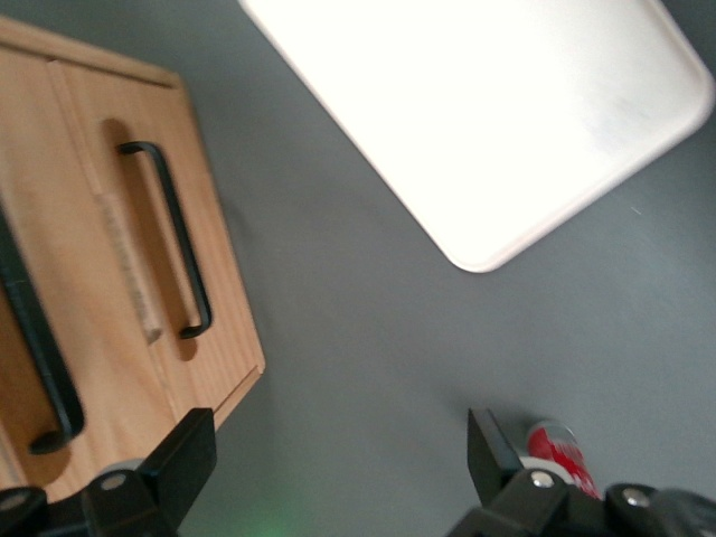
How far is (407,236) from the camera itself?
0.455 meters

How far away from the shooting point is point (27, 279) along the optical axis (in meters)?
0.217

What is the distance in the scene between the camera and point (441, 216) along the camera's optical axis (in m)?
0.441

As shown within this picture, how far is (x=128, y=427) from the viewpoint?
306mm

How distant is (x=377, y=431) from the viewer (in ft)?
1.725

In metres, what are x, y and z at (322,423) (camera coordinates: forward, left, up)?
(0.537, 0.051, -0.193)

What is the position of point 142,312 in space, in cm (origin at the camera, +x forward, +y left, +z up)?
(34.2, 17.6, -3.5)

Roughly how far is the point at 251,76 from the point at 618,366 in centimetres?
48.7

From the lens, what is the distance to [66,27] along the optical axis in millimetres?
460

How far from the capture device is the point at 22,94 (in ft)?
0.896

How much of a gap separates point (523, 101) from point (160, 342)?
387 millimetres

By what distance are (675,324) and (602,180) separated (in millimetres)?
166

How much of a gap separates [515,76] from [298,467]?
520 millimetres

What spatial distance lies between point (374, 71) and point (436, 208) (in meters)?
0.147

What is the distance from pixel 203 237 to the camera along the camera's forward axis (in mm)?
441

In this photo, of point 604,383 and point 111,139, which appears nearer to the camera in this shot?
point 111,139

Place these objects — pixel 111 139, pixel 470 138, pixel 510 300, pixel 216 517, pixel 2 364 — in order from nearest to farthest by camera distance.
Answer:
1. pixel 2 364
2. pixel 111 139
3. pixel 470 138
4. pixel 510 300
5. pixel 216 517

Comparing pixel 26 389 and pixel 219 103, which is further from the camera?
pixel 219 103

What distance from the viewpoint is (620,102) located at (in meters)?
0.385

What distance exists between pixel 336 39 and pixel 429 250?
22.7 cm

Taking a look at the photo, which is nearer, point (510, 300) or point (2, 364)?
point (2, 364)

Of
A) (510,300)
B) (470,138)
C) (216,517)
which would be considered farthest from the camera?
(216,517)

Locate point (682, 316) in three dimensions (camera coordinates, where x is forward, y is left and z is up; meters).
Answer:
(0.425, -0.318, -0.047)
